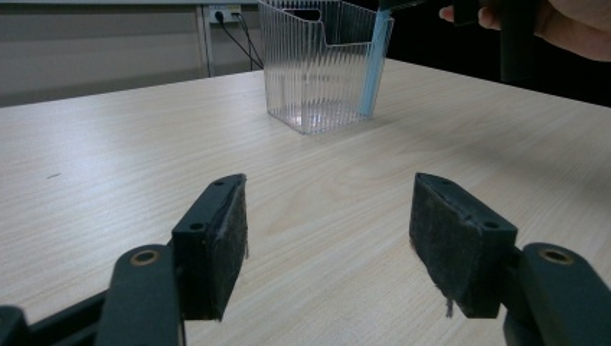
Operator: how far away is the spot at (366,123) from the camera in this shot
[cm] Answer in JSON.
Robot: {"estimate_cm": 35.2}
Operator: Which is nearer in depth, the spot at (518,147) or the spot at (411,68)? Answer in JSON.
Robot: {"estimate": "spot at (518,147)"}
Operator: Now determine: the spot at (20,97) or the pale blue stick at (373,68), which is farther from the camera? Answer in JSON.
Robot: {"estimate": "spot at (20,97)"}
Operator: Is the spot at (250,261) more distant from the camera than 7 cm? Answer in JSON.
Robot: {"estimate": true}
